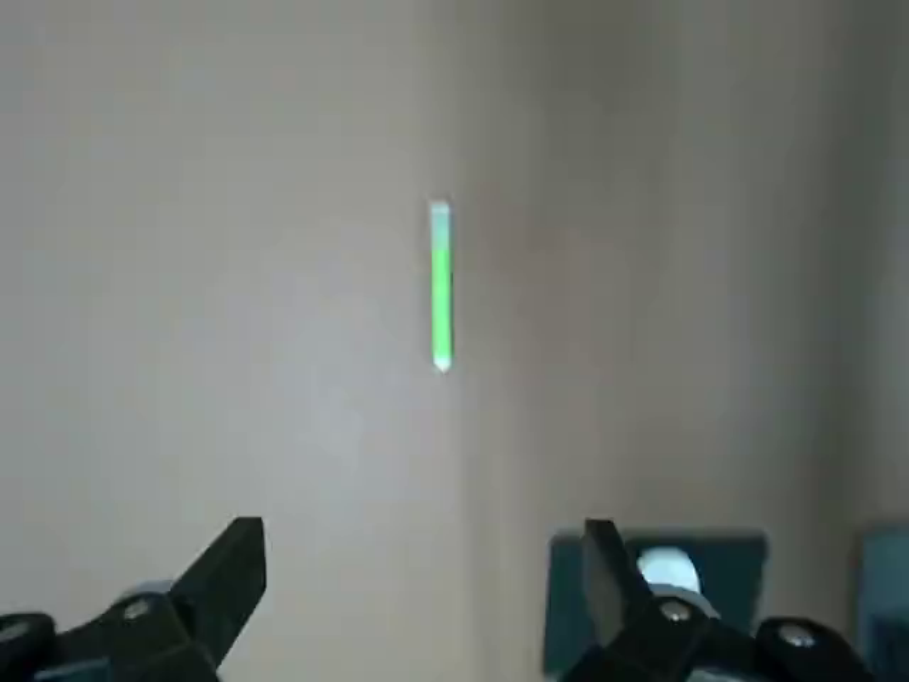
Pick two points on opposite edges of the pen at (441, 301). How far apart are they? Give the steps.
Physical size: about 13.8 cm
Edge pixels: (440, 200), (442, 371)
Size in the image = sqrt((442 - 440)^2 + (371 - 200)^2) = 171 px
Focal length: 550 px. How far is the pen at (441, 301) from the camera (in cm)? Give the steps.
Depth = focal length * physical size / size in the image = 550 * 13.8 / 171 = 44.4 cm
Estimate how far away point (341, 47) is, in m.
0.409
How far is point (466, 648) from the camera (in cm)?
52.0
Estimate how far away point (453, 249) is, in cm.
44.1
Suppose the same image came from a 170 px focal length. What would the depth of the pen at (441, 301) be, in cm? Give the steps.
Depth = focal length * physical size / size in the image = 170 * 13.8 / 171 = 13.7 cm
